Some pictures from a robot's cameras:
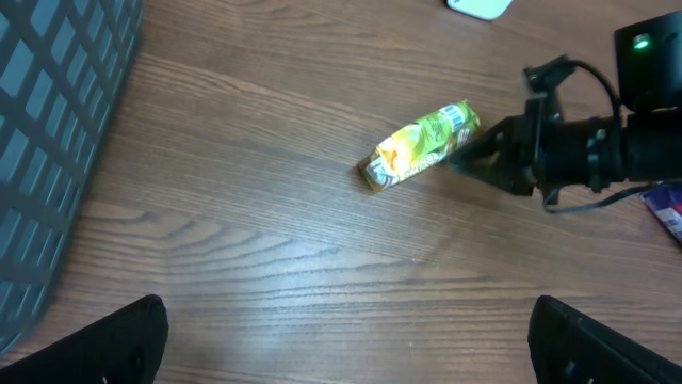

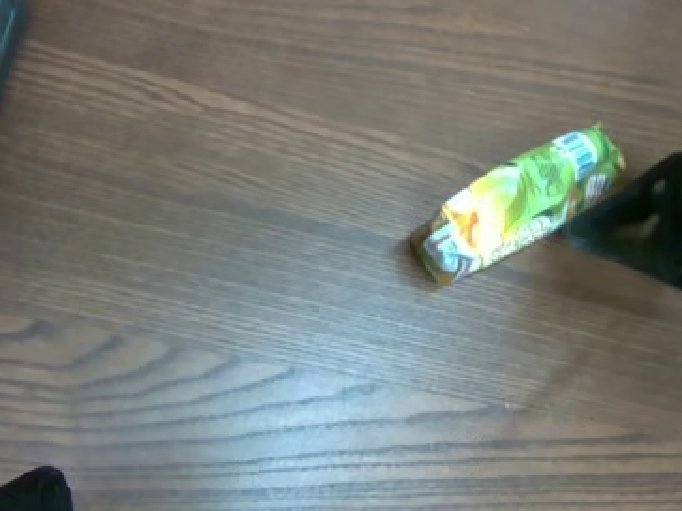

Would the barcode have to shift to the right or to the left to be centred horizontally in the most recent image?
left

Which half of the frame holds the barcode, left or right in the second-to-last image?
right

